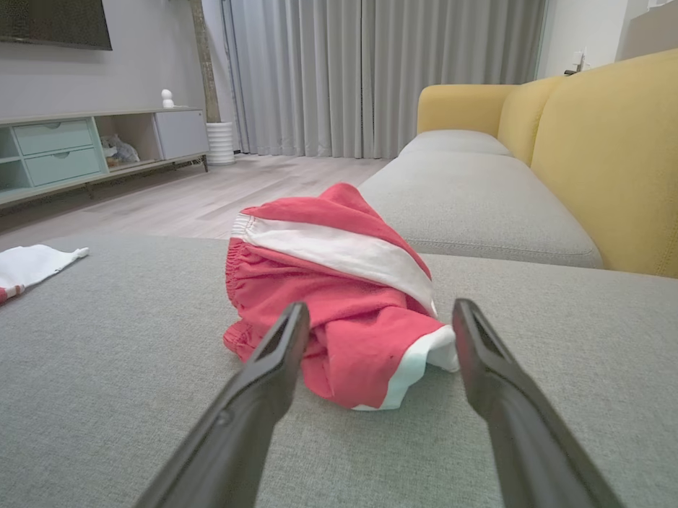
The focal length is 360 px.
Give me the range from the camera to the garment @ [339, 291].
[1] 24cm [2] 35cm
[1]
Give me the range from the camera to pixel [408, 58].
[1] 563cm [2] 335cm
[2]
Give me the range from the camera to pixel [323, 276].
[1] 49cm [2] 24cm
[2]
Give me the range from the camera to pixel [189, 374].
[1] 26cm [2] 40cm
[1]
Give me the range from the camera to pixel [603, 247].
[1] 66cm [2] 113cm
[1]
